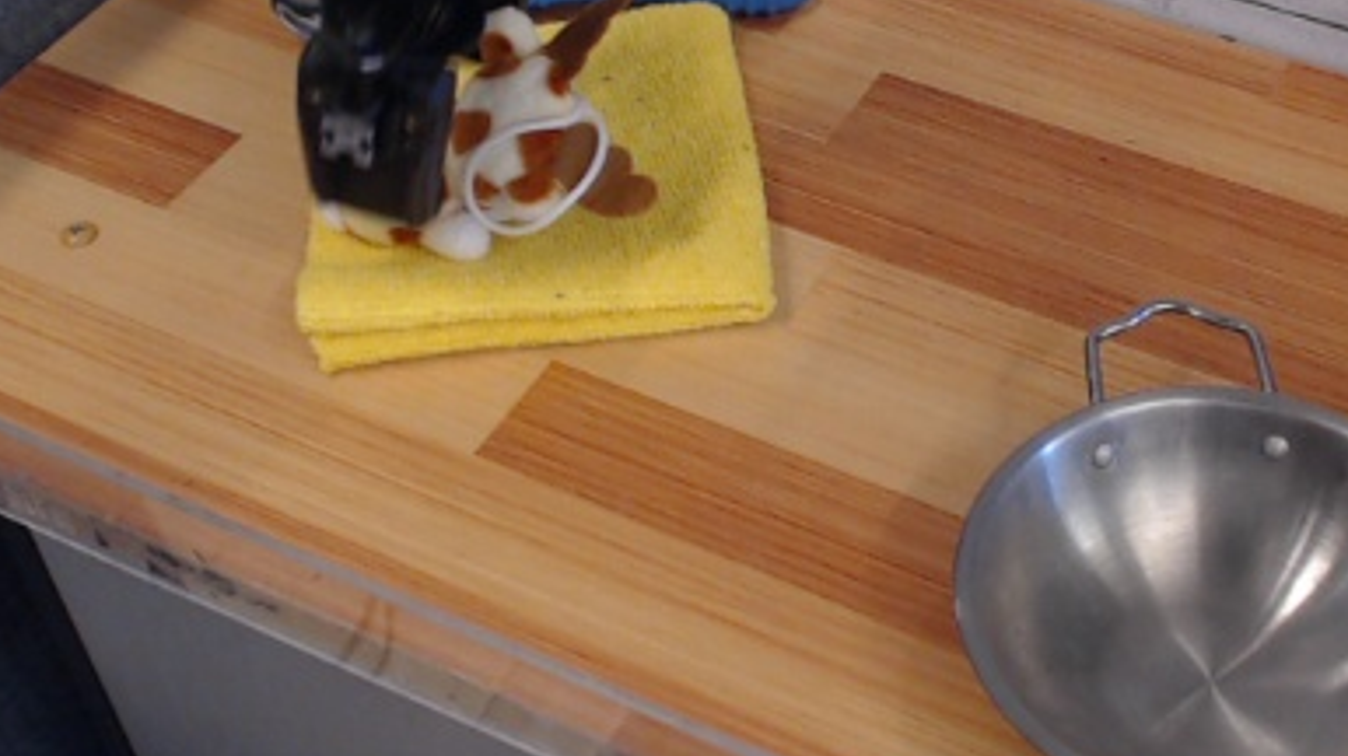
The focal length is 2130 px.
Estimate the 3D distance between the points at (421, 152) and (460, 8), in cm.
7.5
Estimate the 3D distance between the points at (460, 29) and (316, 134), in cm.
7.6
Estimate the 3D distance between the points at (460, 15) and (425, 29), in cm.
5.9
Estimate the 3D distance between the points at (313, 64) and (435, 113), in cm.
2.5
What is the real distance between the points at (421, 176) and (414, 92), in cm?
2.4
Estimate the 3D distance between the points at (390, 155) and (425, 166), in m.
0.007
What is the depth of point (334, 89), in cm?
42.1
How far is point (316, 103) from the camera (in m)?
0.425
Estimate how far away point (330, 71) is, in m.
0.418
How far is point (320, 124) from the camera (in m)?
0.429
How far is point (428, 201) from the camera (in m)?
0.452
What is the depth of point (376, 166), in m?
0.449
